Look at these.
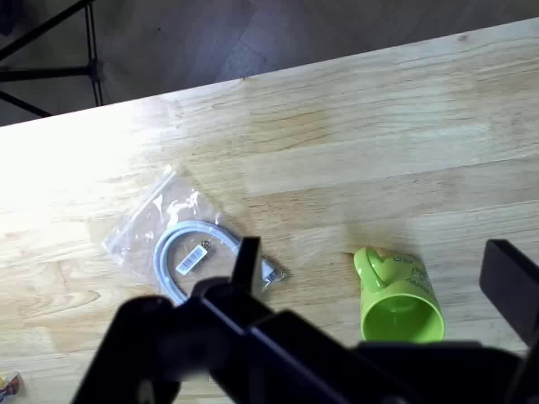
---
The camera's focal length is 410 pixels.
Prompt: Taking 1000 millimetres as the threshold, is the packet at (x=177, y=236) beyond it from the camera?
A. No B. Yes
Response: A. No

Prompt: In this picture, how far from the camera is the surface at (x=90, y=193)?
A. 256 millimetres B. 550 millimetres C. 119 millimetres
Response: B. 550 millimetres

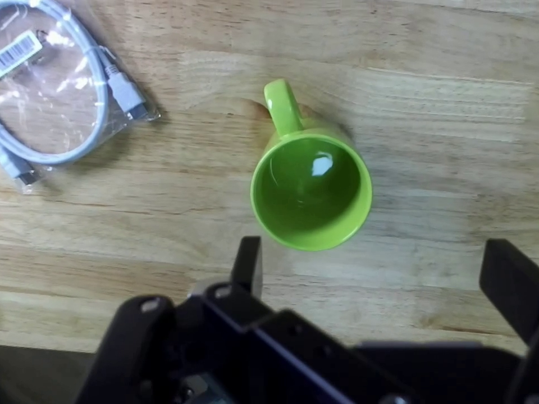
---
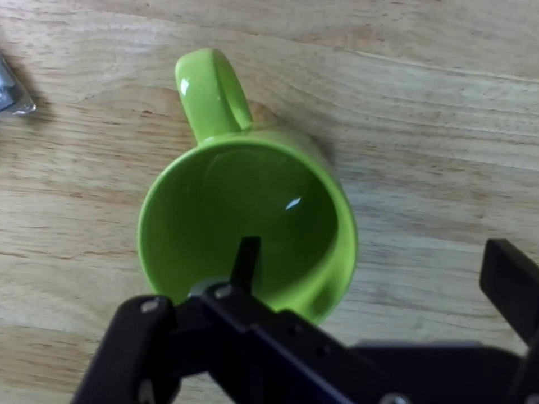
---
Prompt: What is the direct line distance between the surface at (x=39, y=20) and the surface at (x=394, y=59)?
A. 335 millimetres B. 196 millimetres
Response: B. 196 millimetres

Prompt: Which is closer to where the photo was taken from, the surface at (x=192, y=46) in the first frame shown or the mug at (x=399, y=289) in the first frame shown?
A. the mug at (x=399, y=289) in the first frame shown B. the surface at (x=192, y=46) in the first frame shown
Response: A. the mug at (x=399, y=289) in the first frame shown

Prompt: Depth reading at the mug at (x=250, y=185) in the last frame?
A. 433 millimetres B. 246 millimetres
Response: B. 246 millimetres

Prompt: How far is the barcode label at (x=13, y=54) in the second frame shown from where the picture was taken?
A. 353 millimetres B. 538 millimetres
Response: A. 353 millimetres

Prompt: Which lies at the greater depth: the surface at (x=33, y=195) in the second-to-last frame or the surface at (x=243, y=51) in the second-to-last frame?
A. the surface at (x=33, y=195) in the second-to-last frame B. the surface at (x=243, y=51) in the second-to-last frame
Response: A. the surface at (x=33, y=195) in the second-to-last frame

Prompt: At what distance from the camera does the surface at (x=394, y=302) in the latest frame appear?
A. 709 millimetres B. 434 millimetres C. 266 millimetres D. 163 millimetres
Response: C. 266 millimetres

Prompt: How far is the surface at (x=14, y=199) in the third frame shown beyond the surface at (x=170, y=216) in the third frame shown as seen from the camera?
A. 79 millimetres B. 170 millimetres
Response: A. 79 millimetres

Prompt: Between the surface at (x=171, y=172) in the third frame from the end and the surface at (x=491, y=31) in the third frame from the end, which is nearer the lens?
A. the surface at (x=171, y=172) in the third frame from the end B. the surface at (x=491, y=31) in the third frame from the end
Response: B. the surface at (x=491, y=31) in the third frame from the end

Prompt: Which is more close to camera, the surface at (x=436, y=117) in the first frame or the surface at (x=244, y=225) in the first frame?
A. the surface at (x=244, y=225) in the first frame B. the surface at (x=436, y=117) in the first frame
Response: B. the surface at (x=436, y=117) in the first frame

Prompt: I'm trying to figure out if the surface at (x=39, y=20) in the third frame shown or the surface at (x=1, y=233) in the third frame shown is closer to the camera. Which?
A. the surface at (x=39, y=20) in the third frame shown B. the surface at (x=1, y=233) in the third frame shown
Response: A. the surface at (x=39, y=20) in the third frame shown

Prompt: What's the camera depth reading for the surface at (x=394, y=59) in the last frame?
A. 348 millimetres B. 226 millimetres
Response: B. 226 millimetres

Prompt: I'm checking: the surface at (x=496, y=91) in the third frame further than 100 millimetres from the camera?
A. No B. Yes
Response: B. Yes

